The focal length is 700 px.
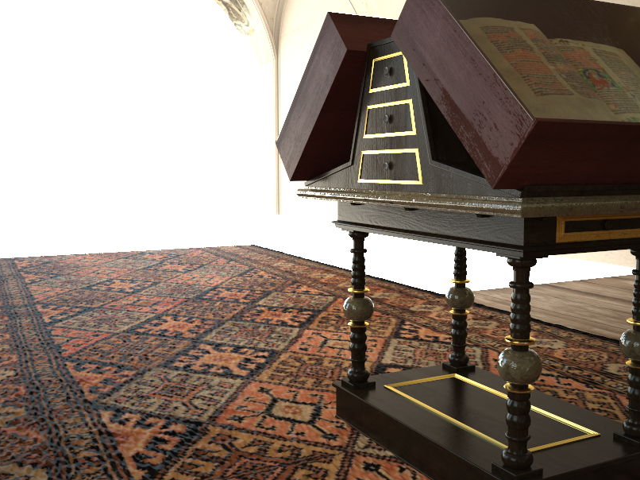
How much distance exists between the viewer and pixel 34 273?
8.54 metres

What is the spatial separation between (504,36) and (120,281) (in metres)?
6.40

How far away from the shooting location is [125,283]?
783 centimetres

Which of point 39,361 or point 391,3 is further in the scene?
point 391,3

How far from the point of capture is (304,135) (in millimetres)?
3318

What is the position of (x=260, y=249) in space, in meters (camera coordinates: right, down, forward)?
(-0.92, 0.14, 11.05)

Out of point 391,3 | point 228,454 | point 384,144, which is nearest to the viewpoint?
point 384,144

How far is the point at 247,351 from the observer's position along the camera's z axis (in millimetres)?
4902

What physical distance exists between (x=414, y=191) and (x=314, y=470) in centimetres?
125

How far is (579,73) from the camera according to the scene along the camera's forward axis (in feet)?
7.49

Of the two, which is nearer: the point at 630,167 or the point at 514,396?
the point at 630,167

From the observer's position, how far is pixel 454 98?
229 centimetres

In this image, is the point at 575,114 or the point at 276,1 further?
the point at 276,1

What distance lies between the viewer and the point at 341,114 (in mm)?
3218

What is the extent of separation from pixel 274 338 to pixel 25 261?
5769 mm

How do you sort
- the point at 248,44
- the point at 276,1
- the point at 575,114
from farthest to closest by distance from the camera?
the point at 248,44
the point at 276,1
the point at 575,114

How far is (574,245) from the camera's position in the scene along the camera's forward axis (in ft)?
7.93

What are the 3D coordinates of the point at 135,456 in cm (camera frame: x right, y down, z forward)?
(-81, 95, 314)

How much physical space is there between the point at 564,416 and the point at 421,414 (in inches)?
24.8

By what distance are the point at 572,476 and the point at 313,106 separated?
187cm

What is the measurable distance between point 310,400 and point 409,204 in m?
1.61

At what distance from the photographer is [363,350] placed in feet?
11.5

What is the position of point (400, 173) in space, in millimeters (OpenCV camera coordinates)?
(319, -262, 2772)
